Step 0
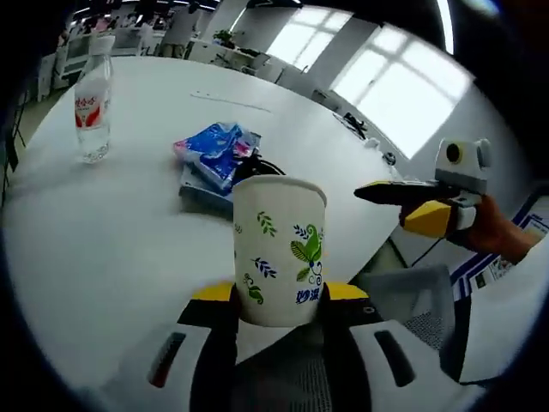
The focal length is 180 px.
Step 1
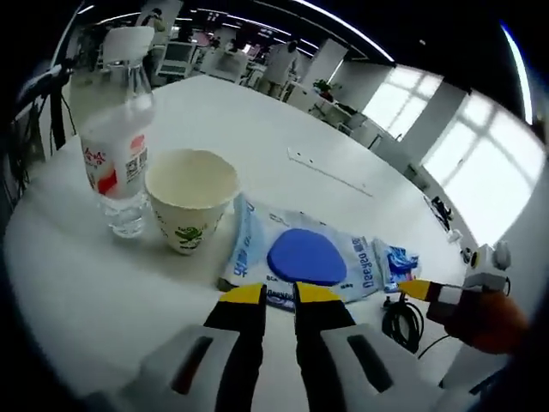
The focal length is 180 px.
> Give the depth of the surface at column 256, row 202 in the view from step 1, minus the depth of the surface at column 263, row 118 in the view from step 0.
-265 mm
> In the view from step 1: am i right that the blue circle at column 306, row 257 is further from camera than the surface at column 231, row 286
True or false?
True
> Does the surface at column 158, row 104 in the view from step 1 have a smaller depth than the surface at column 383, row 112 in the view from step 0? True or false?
True
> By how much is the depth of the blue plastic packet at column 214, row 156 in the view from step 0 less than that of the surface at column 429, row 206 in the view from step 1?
786 mm
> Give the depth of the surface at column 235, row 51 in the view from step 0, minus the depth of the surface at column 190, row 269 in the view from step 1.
2198 mm
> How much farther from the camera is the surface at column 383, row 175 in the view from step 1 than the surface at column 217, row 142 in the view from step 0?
449 mm
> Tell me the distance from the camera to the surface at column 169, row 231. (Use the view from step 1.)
123 mm
